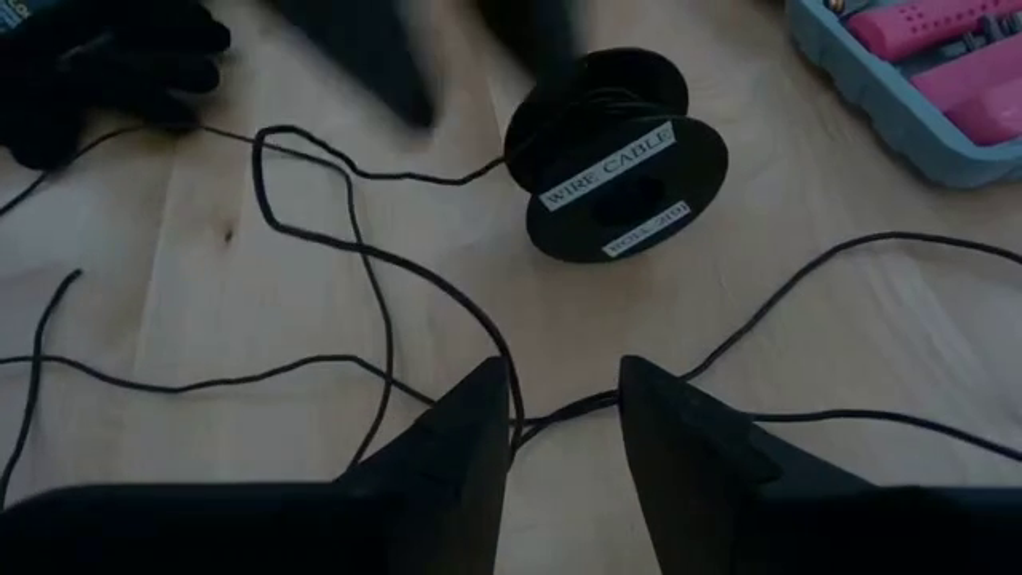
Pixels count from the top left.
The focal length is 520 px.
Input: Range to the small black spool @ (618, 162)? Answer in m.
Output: 0.154
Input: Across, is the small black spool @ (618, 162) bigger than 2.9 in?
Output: no
